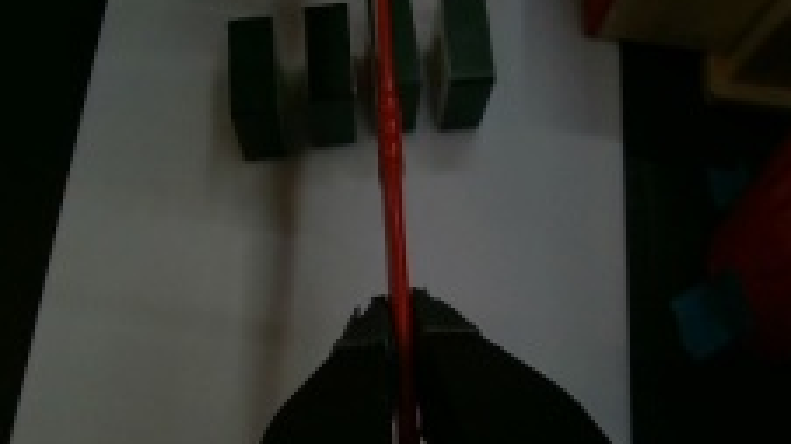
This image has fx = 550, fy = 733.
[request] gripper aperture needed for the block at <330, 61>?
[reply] about 1.9 cm
